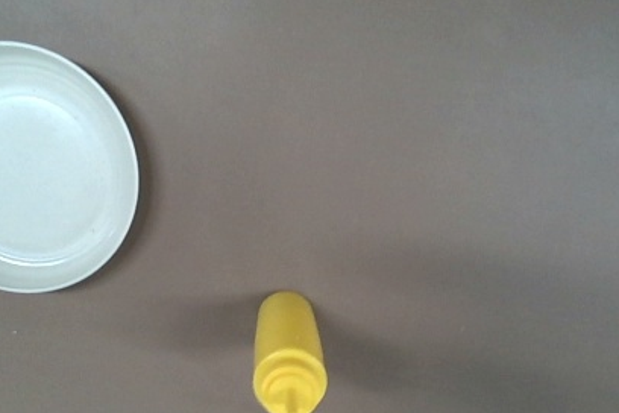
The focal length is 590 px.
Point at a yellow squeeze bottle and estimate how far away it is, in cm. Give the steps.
Pixel: (289, 356)
Edge pixels: (256, 399), (326, 383)
Size in the image = √((326 − 256)² + (399 − 383)²) = 72 px
Real size ≈ 4.5 cm
Depth = focal length × real size ÷ size in the image = 590 × 4.5 ÷ 72 = 36.9 cm
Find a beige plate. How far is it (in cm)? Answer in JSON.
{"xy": [15, 166], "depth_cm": 48.2}
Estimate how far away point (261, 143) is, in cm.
47.6
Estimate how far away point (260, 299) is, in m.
0.509
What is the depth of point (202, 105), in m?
0.470
